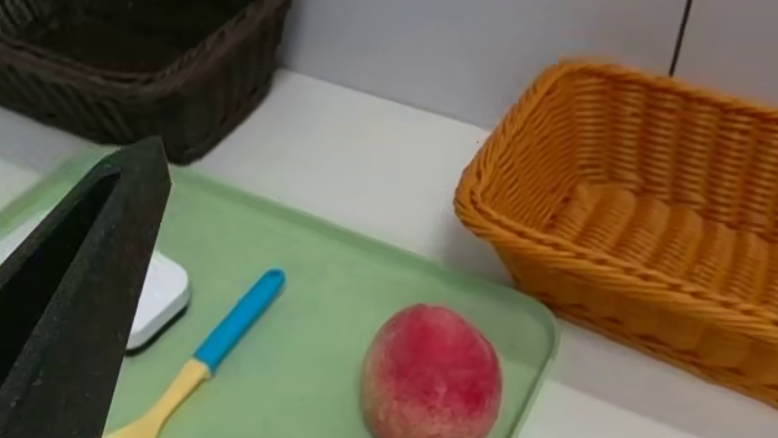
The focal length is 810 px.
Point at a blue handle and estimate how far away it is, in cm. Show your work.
Location: (230, 331)
Edge pixels: (204, 362), (280, 270)
Apparent span = sqrt((280 - 204)**2 + (362 - 270)**2) = 119 px
Real span ~ 7.3 cm
Depth = focal length * real span / apparent span = 810 * 7.3 / 119 = 49.7 cm
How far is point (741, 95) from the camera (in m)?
0.533
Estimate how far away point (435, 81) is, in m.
0.644
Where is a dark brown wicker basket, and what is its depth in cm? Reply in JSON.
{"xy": [97, 16], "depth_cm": 74.2}
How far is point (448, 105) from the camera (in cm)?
65.3
